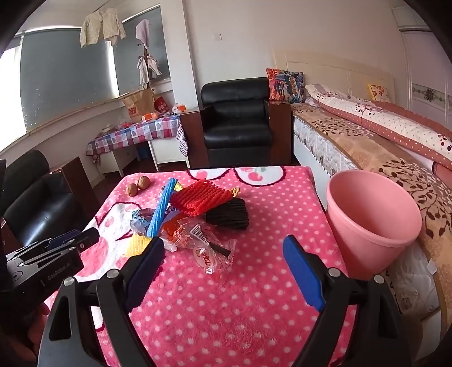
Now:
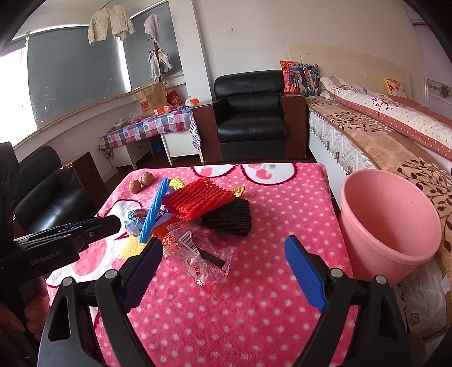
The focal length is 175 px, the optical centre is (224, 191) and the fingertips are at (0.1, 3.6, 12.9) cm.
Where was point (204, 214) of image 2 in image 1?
[208, 211]
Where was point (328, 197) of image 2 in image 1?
[315, 195]
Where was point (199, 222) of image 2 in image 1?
[204, 218]
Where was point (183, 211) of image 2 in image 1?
[192, 207]
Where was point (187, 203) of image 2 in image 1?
[193, 200]
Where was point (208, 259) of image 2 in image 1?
[216, 249]
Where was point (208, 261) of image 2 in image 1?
[215, 251]
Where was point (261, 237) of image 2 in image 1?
[258, 231]
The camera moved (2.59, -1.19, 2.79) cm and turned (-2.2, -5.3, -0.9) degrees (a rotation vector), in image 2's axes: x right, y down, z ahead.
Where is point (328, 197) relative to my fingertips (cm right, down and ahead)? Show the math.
Same point in image 1: (315, 195)
Lens distortion: too large to triangulate
Estimated depth ≈ 26.6 cm
Right of the camera ≈ 18.1 cm
Down from the camera ≈ 1.0 cm
Offset = (right, down, depth) − fingertips = (18.1, 1.0, 26.6) − (0.1, 3.6, 12.9) = (18.0, -2.6, 13.7) cm
Would the fingertips close on that exact spot? no
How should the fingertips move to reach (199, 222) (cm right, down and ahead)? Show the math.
Same point in image 1: (204, 218)
Lens distortion: small
Without the rotation = (204, 218) rotated by (2.2, 5.3, 0.9) degrees = (220, 211)
Disparity in x = 220 − 199 = 21 px
Pixels from centre = 220 − 224 = -4 px
Depth = (focal length × move right − pixels from centre × move ahead) ÷ disparity = (175 × 2.59 − (-4) × 2.79) ÷ 21 = (453.25 − (-11.16)) ÷ 21 = 464.41 ÷ 21 = 22.1 cm
Right of the camera = (x − centre x) × depth ÷ focal length = (199 − 224) × 22.1 ÷ 175 = -3.2 cm
Down from the camera = (y − centre y) × depth ÷ focal length = (222 − 191) × 22.1 ÷ 175 = 3.9 cm
Offset = (right, down, depth) − fingertips = (-3.2, 3.9, 22.1) − (0.1, 3.6, 12.9) = (-3.3, 0.3, 9.2) cm
Would the fingertips close on that exact spot? no
